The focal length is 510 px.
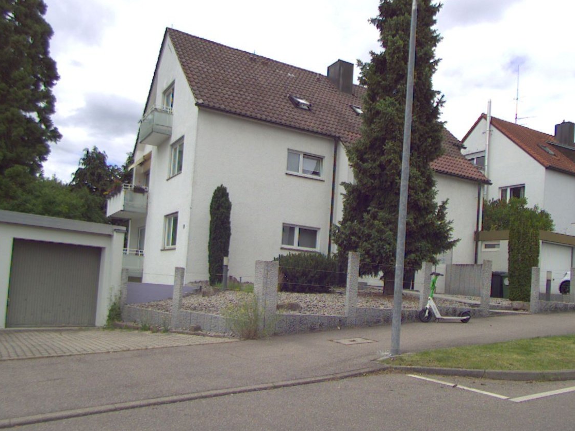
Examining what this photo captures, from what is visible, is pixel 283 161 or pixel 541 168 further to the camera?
pixel 541 168

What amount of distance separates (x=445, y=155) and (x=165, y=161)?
41.1ft

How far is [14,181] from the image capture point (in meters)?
27.5

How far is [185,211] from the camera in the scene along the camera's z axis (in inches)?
691

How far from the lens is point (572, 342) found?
8.84 m

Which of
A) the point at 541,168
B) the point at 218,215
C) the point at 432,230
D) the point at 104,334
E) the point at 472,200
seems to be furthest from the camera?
the point at 541,168

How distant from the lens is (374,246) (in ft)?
45.1

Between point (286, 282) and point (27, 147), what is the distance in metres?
21.3

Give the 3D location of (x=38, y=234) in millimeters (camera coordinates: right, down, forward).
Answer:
(-6245, 468, 12591)

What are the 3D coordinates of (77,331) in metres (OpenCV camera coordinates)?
(-4.67, 2.46, 10.99)

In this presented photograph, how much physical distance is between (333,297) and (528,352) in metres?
5.87

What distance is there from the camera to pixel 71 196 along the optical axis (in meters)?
28.1

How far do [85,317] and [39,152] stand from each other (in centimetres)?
1887

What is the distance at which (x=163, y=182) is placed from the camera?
2040cm

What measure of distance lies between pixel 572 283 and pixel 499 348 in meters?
9.80

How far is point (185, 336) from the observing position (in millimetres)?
9675

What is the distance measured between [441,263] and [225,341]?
15.3m

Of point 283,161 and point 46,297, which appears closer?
point 46,297

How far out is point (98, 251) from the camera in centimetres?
1383

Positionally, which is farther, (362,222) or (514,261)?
(514,261)

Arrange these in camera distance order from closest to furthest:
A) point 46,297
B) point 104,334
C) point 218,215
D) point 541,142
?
point 104,334 → point 46,297 → point 218,215 → point 541,142

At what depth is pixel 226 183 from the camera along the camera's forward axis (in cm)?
1823

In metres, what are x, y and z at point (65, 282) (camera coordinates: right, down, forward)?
(-5.90, 1.70, 13.22)
